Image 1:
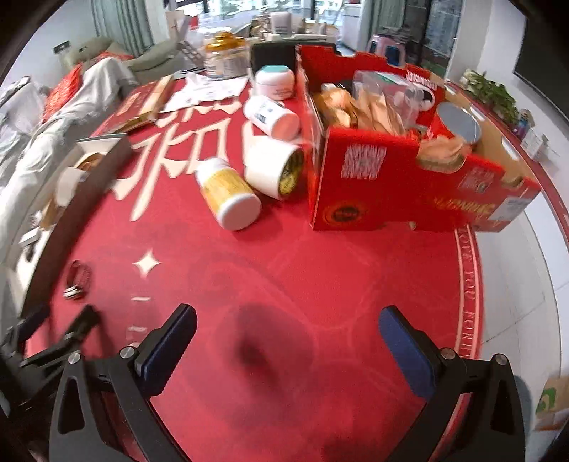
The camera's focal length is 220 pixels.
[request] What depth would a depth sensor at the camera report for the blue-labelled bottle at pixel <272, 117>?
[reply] about 20.3 centimeters
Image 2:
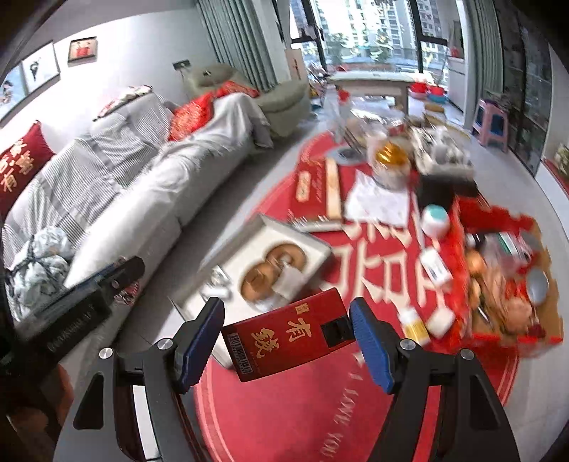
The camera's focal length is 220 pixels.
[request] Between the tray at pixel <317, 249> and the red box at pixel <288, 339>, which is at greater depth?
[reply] the tray
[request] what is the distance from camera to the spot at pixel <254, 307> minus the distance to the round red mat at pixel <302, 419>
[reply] about 14.2 centimeters
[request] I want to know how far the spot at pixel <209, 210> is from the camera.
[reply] about 138.6 centimeters
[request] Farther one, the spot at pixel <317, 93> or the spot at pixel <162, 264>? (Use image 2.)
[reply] the spot at pixel <317, 93>
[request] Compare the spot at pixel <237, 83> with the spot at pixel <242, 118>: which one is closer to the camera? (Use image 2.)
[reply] the spot at pixel <242, 118>
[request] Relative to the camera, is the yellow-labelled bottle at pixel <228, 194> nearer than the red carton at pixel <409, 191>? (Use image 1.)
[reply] no
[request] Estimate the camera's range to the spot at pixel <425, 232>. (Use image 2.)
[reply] about 39.8 centimeters
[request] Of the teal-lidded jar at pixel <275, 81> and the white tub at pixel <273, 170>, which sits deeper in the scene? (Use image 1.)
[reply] the teal-lidded jar
